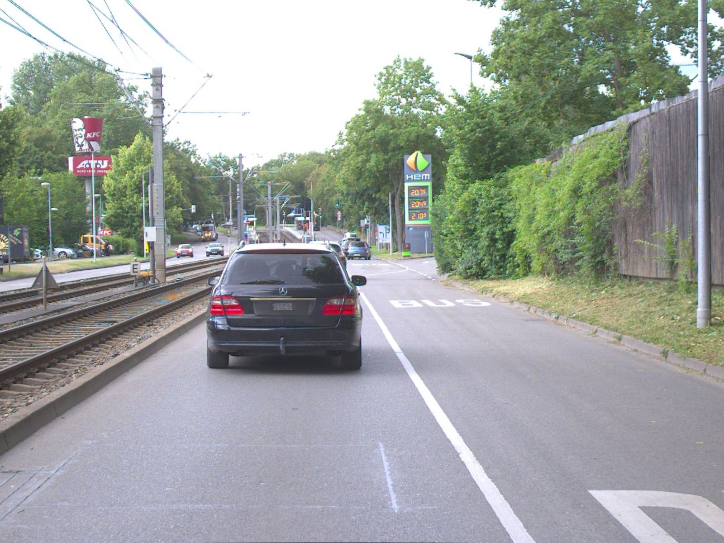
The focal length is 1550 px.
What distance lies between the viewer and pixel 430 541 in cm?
782

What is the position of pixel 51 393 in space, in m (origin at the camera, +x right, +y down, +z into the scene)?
(-2.92, 1.14, 14.53)

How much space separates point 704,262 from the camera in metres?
25.6

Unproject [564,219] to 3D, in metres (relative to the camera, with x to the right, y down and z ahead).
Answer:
(4.72, -1.22, 36.33)

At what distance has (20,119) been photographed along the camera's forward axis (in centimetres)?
7624

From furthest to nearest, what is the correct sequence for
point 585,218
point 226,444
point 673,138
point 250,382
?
point 585,218 → point 673,138 → point 250,382 → point 226,444

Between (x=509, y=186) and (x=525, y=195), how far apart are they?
1295mm

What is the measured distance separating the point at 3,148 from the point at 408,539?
69.8 meters

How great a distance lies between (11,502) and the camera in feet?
28.9

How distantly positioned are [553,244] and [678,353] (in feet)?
60.0

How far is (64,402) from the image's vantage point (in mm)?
13030

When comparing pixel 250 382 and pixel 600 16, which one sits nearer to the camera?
pixel 250 382

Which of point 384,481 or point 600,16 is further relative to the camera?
point 600,16

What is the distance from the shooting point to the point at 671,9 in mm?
48034

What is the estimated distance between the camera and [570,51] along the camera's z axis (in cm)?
4739

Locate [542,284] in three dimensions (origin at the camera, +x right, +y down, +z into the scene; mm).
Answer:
(4663, 333, 40137)

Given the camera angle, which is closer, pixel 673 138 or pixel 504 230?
pixel 673 138

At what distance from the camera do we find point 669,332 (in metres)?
22.0

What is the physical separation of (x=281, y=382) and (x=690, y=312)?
929cm

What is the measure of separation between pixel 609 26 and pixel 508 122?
15.9ft

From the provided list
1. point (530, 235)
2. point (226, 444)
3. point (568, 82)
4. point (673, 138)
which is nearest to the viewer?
point (226, 444)

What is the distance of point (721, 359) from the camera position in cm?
1808

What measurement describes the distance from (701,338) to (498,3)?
30.5m
